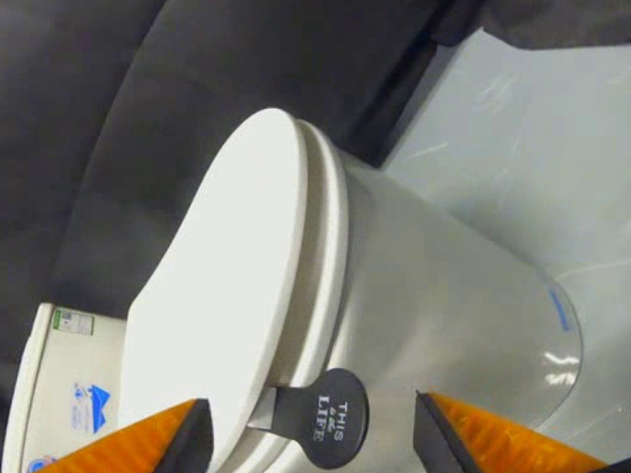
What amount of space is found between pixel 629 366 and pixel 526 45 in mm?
680

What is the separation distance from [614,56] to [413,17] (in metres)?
0.479

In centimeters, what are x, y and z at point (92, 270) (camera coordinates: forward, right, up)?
(99.2, -58.0, -10.9)

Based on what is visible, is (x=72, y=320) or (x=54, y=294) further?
(x=54, y=294)

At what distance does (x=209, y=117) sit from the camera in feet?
2.702

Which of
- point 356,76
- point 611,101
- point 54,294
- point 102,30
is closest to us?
point 611,101

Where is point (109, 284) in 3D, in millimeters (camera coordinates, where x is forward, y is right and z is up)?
(1042, -555, -156)

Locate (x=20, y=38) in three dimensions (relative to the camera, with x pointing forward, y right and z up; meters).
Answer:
(0.568, -0.567, 0.424)

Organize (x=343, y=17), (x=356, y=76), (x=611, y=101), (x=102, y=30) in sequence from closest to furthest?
(x=611, y=101), (x=102, y=30), (x=343, y=17), (x=356, y=76)

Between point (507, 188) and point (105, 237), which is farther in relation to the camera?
point (105, 237)

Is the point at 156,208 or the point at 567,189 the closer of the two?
the point at 567,189

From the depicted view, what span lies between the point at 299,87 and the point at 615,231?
0.682 m

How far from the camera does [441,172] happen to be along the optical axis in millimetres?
787

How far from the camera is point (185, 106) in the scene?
2.595ft

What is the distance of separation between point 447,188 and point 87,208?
0.777m

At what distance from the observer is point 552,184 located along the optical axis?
566 millimetres

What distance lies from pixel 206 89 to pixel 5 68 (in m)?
0.435

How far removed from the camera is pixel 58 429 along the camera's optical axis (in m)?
0.414

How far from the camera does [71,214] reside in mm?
867

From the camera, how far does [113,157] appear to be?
809 millimetres

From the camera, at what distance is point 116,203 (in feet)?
2.902

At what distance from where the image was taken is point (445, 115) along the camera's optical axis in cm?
81.8

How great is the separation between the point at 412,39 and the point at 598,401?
2.915ft
